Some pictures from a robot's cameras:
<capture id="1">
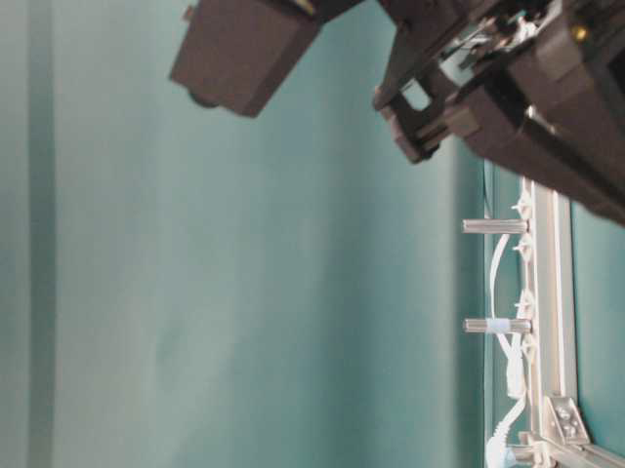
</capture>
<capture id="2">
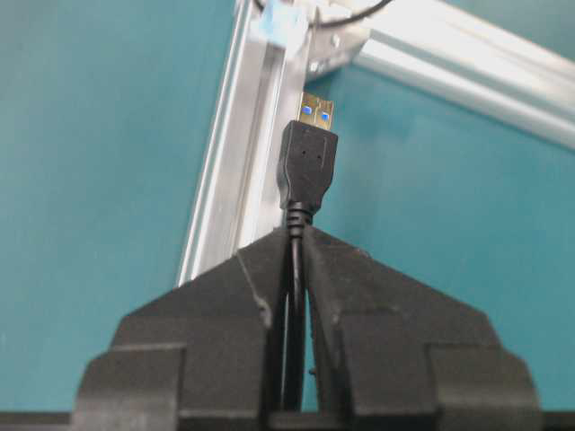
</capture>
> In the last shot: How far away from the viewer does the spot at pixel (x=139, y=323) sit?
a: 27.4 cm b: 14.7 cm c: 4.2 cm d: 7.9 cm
d
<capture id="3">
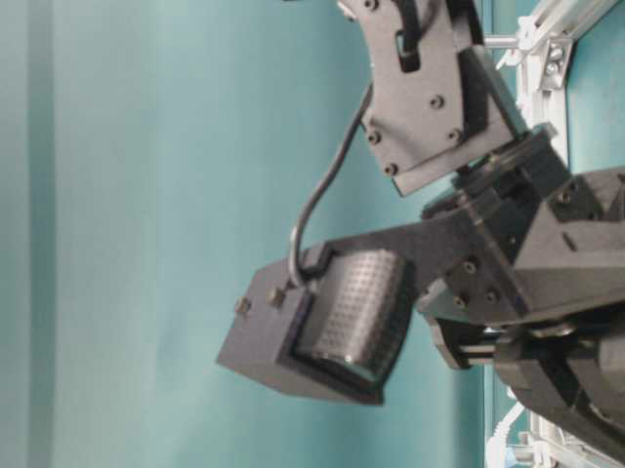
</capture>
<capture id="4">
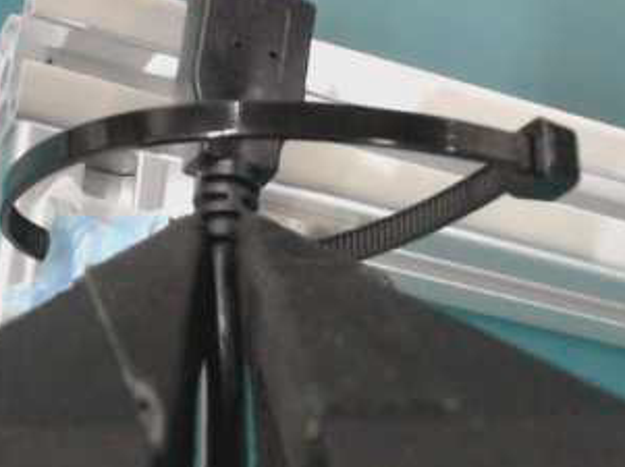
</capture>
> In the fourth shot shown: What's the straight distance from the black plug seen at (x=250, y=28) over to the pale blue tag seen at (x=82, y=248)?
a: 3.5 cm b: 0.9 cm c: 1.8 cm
a
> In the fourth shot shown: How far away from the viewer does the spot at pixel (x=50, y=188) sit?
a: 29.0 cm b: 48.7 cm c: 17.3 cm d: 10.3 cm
c
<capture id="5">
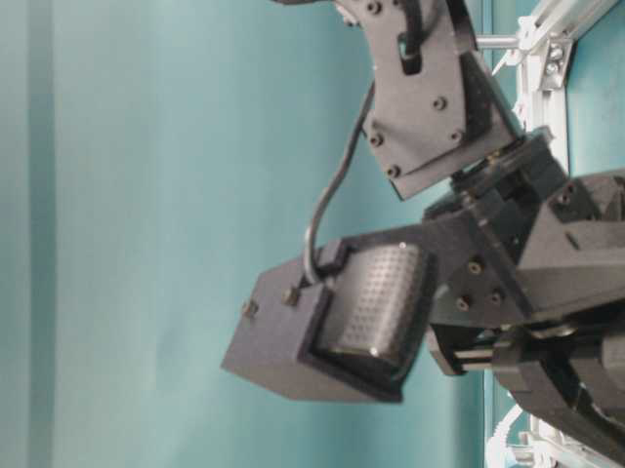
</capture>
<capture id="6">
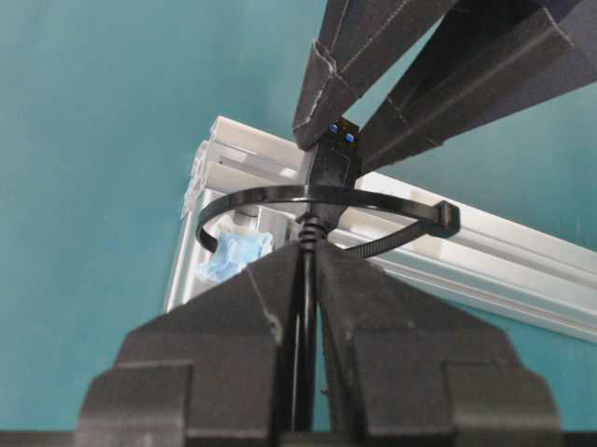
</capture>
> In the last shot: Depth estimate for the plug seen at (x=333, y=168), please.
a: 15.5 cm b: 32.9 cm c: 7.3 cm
a
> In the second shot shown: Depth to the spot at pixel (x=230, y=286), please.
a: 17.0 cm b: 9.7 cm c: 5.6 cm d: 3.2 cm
b
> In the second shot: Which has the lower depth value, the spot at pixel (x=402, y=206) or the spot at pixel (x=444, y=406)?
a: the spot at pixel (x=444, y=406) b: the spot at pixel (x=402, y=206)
a
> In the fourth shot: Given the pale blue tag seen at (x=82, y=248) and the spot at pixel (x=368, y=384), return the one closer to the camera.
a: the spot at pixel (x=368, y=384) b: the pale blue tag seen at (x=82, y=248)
a
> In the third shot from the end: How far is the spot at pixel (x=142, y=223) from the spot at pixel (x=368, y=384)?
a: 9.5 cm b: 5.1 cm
a
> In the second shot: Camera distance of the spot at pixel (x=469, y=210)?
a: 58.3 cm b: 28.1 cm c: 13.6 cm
b
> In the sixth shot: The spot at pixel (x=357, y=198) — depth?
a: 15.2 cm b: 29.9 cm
a
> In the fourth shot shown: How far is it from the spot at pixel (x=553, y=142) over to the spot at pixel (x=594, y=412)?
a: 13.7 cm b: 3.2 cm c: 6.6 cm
c
